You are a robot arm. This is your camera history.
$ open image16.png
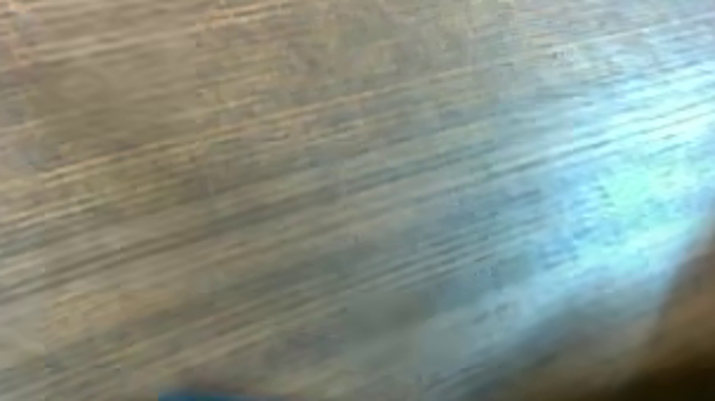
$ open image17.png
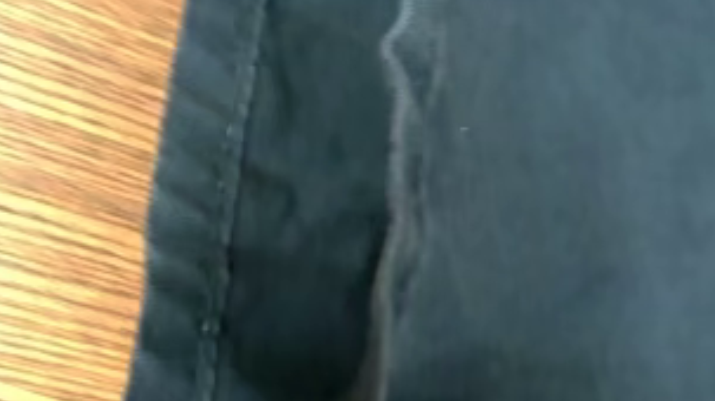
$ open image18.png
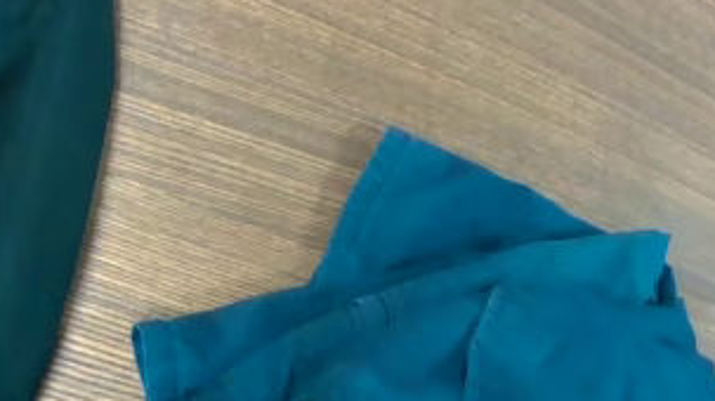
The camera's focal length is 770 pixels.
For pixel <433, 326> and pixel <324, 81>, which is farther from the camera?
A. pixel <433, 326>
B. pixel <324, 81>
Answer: B. pixel <324, 81>
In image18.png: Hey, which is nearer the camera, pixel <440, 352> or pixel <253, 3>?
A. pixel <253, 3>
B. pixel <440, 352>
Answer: B. pixel <440, 352>
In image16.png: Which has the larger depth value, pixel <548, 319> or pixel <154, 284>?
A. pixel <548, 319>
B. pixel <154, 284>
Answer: A. pixel <548, 319>
